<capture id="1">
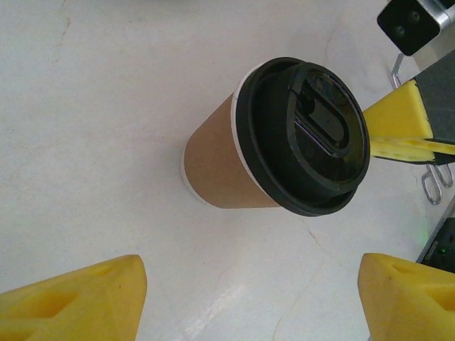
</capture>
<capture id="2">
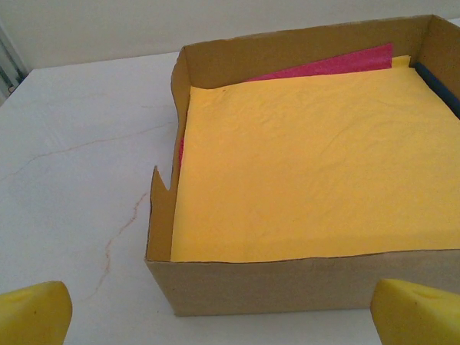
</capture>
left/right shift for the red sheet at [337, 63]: Right by 11 centimeters.
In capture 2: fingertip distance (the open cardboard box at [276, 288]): 4 centimeters.
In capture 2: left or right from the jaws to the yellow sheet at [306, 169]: Right.
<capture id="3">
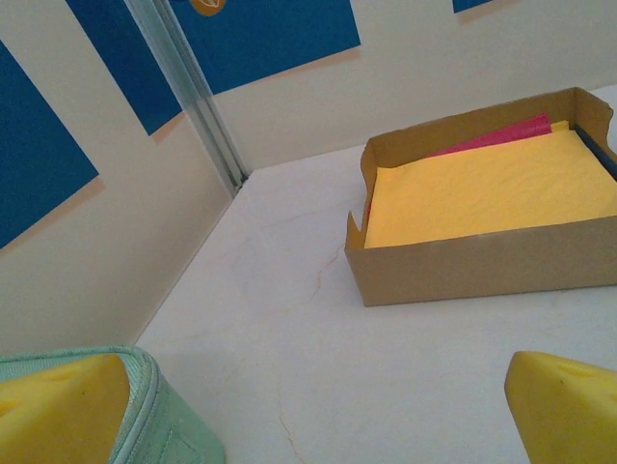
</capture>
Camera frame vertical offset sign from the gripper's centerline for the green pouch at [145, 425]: Down.
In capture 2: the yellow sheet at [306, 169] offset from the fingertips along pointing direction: 12 centimeters.
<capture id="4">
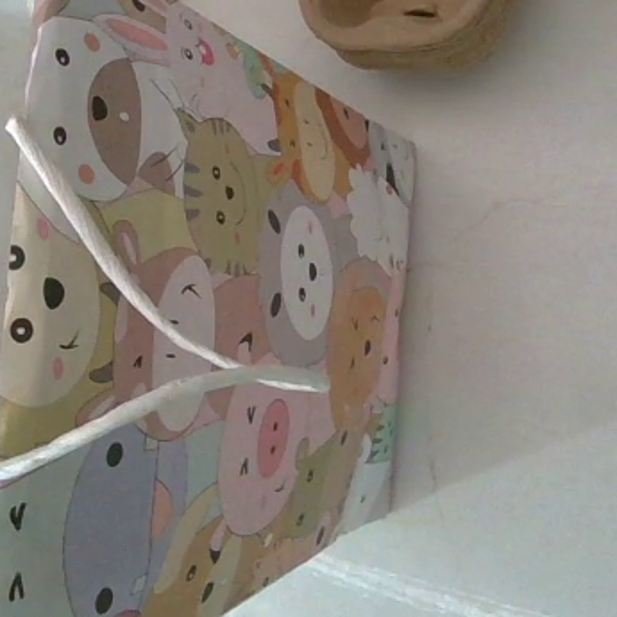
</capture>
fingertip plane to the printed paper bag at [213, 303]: 11 centimeters.
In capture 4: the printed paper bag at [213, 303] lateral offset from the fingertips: Left by 3 centimeters.
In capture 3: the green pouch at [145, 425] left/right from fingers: Left by 8 centimeters.
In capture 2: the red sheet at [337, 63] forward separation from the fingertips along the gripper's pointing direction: 22 centimeters.
